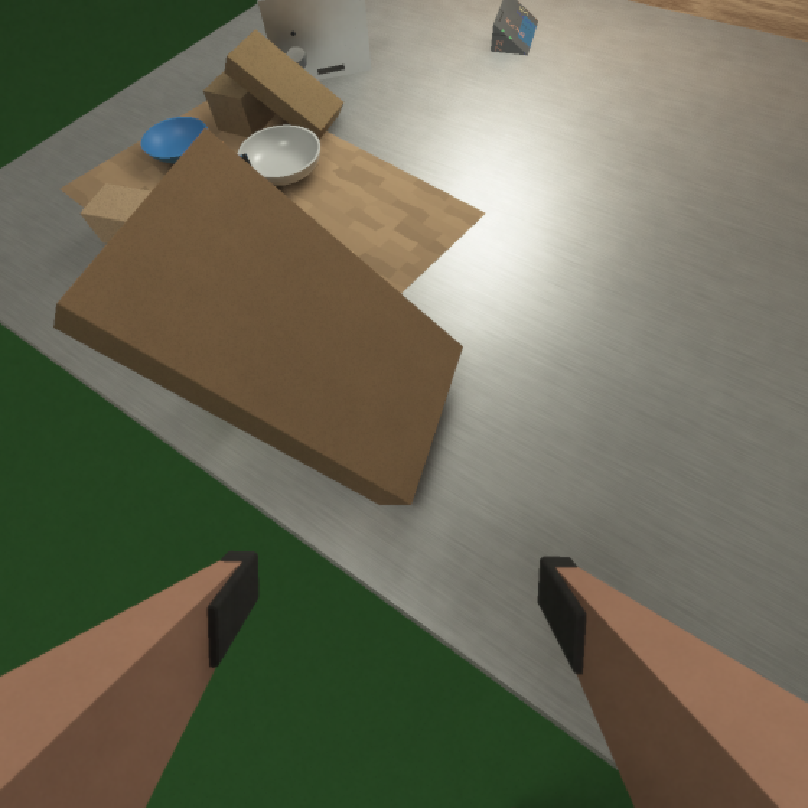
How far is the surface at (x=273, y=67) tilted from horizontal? 31°
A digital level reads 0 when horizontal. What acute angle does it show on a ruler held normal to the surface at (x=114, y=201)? 90°
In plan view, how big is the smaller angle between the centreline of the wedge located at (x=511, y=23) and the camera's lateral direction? 74°
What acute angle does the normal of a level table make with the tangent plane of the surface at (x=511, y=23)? 58°
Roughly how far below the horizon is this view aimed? 62°
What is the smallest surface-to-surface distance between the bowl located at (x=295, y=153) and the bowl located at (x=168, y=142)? 2.2 inches
